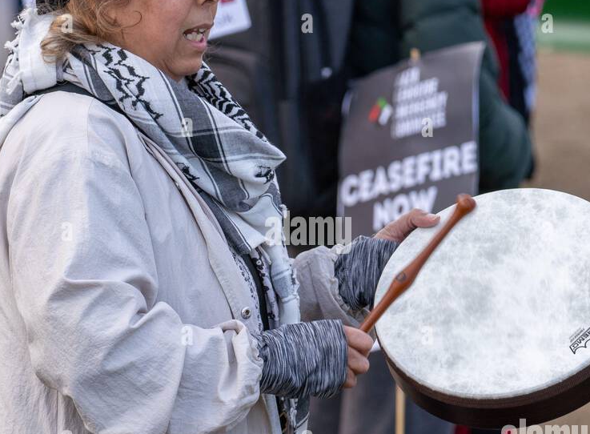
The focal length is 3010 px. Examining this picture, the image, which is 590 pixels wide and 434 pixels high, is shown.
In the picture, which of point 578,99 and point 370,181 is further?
point 578,99

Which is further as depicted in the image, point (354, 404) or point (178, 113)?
point (354, 404)

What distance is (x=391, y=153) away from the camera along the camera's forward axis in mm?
7937

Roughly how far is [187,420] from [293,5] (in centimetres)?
331

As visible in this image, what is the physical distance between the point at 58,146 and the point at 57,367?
13.5 inches

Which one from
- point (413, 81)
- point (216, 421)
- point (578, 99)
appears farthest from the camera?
point (578, 99)

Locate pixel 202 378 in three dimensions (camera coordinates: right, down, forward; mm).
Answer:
(-143, 250, 4673)

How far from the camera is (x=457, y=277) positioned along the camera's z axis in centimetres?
544

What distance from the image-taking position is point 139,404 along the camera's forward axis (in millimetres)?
4610

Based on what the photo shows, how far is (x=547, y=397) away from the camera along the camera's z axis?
508 centimetres

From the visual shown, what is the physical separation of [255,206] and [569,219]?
644mm

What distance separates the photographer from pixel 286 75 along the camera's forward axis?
25.9 ft

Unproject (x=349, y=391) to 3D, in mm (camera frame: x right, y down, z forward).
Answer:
(151, 483, 8352)

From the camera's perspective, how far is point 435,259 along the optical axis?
547 cm

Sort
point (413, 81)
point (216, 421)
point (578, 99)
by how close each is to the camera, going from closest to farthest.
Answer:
point (216, 421) < point (413, 81) < point (578, 99)

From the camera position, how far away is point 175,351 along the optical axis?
15.2 ft

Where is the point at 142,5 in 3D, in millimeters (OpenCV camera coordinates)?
(-251, -348, 4965)

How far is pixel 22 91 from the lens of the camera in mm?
4909

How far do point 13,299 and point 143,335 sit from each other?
35 cm

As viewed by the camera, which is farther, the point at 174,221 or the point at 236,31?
the point at 236,31

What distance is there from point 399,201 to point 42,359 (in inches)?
132

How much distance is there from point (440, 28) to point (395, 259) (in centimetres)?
241

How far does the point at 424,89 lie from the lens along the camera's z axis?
7.80 metres
